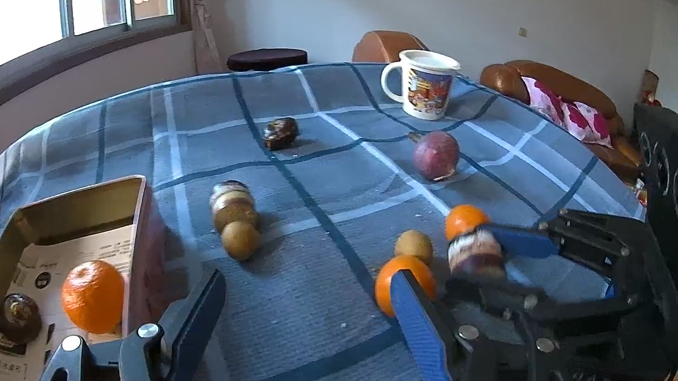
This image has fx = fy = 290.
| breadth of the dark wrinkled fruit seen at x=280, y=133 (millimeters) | 40 |
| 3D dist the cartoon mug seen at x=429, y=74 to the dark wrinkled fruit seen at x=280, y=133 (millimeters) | 241 |
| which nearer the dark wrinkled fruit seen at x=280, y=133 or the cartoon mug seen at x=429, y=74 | dark wrinkled fruit |
